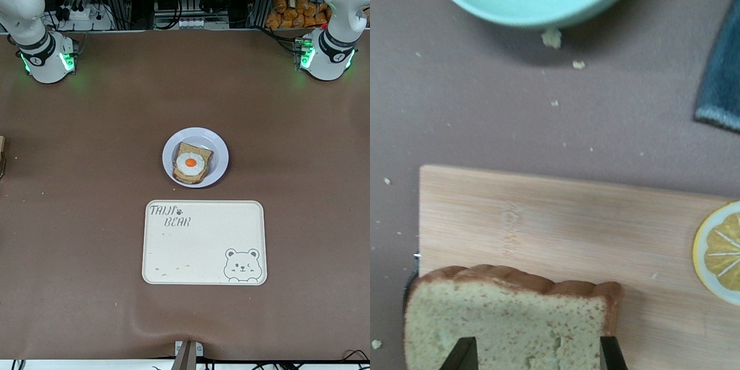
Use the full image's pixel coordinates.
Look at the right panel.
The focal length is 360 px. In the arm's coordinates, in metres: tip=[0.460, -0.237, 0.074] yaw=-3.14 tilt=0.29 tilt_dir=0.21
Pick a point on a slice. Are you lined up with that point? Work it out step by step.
Slice: at (509, 346)
Going straight down, the gripper lands at: (565, 310)
Error right in the picture ≈ -0.036 m
Error up in the picture ≈ -0.029 m
Picture right, in the arm's axes = (cos(yaw), sin(yaw)) = (cos(-3.14), sin(-3.14)) = (-1.000, -0.002)
Picture up, in the arm's axes = (-sin(yaw), cos(yaw)) = (0.002, -1.000)
Move = error right * picture right + error up * picture up = -0.036 * (-1.000, -0.002) + (-0.029) * (0.002, -1.000) = (0.036, 0.029) m
Target = tip + move = (0.460, -0.237) + (0.036, 0.029) = (0.496, -0.208) m
Length of the move = sqrt(0.036^2 + 0.029^2) = 0.046 m
Lined up (within 0.02 m)? 0.046 >= 0.02, so no
